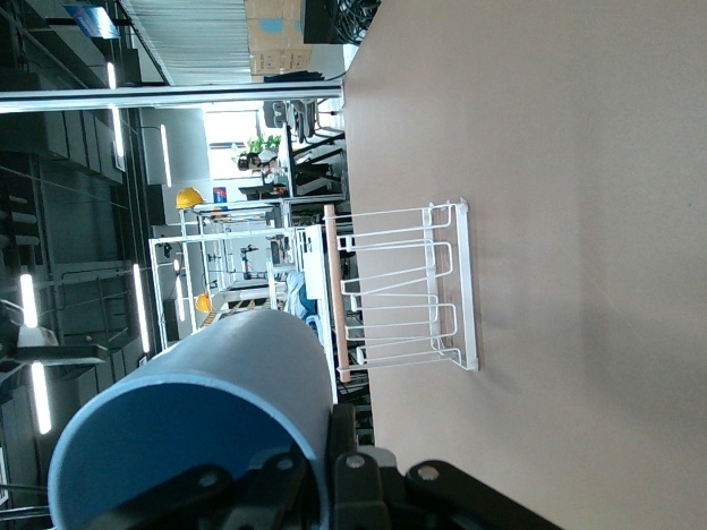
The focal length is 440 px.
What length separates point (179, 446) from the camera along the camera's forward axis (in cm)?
17.6

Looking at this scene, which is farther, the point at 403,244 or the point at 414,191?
the point at 403,244

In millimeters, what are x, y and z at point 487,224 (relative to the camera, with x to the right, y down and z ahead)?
(167, -50, 542)

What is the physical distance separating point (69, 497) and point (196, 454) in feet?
0.187

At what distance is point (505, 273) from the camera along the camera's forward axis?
20.24 inches

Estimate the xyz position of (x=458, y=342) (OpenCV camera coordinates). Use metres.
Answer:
(0.159, 0.118, 0.662)

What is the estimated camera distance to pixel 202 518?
103 millimetres

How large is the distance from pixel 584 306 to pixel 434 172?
14.39 inches

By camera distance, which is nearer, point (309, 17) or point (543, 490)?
point (543, 490)

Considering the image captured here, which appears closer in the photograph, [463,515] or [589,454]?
[463,515]

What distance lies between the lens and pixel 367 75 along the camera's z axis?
3.367 ft

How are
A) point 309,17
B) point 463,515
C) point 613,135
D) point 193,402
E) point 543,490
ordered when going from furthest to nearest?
point 309,17 > point 543,490 > point 613,135 > point 193,402 > point 463,515

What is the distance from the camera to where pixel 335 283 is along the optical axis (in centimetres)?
62.3

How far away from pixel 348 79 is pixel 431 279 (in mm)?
743

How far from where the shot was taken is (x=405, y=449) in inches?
41.76

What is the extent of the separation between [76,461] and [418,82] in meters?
0.717

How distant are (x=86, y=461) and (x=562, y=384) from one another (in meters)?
0.418

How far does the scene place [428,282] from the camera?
73.9 cm

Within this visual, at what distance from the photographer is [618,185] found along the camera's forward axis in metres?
0.336

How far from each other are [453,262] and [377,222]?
45.0 centimetres

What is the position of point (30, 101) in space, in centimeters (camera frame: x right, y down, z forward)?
(-86.2, -43.6, 117.0)

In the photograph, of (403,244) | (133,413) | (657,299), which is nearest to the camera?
(133,413)

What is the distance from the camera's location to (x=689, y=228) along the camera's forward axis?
282 mm
